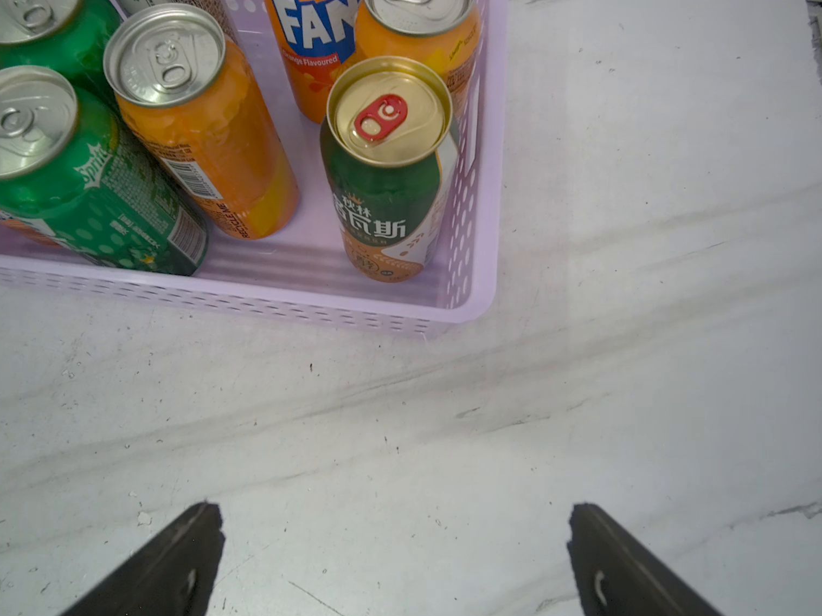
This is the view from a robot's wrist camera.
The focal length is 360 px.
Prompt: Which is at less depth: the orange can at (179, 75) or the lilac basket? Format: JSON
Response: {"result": "orange can"}

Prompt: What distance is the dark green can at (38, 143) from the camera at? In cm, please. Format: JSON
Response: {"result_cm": 15.5}

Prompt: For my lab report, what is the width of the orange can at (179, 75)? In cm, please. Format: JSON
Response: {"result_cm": 6.0}

